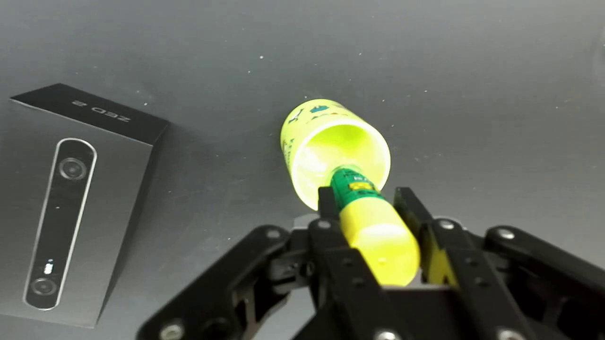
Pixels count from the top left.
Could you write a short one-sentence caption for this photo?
A black robotic gripper holds a green and yellow tube at the mouth of a yellow cup, beside a dark box on a grey surface.

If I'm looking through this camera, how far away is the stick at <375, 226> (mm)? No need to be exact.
About 133 millimeters.

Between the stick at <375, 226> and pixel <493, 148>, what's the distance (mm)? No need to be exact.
Just about 364 millimeters.

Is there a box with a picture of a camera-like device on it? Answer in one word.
Yes

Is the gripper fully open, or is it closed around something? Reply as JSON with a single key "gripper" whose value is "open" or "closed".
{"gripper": "closed"}

